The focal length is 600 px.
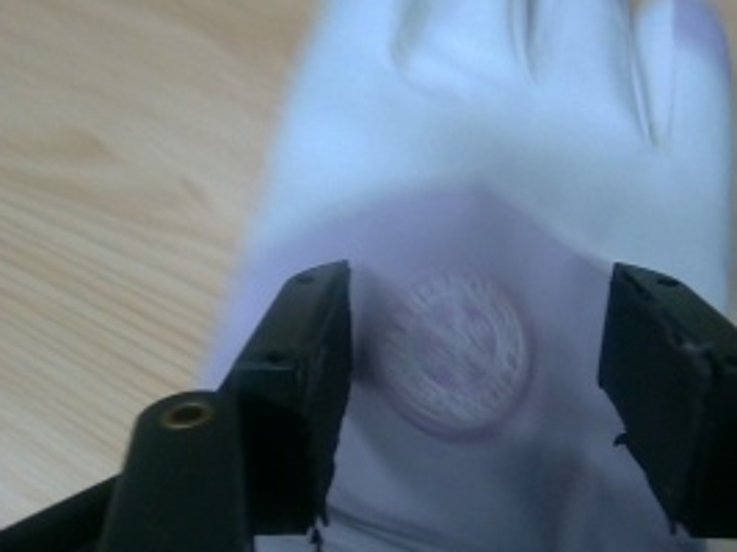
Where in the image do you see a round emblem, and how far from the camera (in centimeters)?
[451, 354], 9.1 centimeters

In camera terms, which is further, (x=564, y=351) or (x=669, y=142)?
(x=669, y=142)

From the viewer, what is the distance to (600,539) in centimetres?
8.5

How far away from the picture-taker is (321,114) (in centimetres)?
13.1

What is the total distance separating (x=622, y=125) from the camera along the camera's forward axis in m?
0.124

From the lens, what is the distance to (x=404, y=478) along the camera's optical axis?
0.087m

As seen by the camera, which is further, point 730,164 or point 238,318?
point 730,164

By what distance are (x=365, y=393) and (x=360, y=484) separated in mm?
13

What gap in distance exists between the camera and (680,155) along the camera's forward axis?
0.400 feet

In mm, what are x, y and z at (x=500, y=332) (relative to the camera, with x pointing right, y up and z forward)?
(21, -9, 91)

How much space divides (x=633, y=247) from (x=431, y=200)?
42mm

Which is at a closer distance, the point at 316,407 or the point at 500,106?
the point at 316,407

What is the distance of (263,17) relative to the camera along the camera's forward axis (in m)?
0.199

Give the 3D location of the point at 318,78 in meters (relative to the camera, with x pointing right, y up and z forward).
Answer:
(-0.011, 0.045, 0.138)

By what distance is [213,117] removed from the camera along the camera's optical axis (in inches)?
7.27

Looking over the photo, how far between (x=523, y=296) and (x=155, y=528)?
63 mm

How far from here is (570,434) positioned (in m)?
0.090

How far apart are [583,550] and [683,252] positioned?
53 mm
